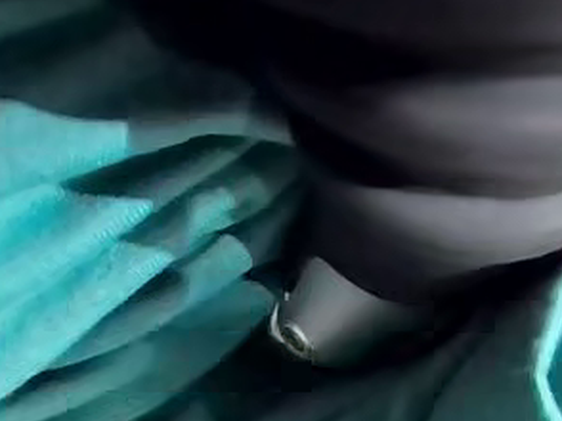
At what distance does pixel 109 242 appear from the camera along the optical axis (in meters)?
0.08

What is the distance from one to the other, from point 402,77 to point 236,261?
35 millimetres

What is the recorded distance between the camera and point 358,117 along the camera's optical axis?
0.08 meters

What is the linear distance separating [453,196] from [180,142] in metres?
0.04

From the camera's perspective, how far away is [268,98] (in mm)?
83

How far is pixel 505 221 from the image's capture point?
0.09 metres

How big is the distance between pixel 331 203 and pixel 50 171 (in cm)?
3.8

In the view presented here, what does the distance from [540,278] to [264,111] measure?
0.138 ft

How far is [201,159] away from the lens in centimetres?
8.0

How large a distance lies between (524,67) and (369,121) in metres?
0.02

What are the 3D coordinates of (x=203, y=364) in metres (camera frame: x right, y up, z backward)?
(-0.014, -0.027, -0.099)

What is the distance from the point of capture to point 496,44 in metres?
0.07

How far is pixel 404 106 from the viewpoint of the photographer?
0.08 m

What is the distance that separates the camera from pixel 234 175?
0.266 ft

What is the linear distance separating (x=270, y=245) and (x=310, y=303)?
0.01m

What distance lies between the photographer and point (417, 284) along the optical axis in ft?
0.28

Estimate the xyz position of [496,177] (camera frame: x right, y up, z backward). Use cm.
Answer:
(2.8, 0.4, -8.2)

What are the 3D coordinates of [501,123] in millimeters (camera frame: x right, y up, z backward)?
(26, 10, -76)
